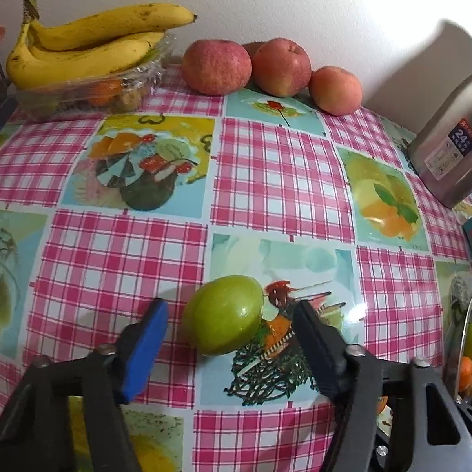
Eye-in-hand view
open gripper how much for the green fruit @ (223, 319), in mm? approximately 41 millimetres
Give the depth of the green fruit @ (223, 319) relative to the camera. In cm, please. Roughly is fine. approximately 11 centimetres
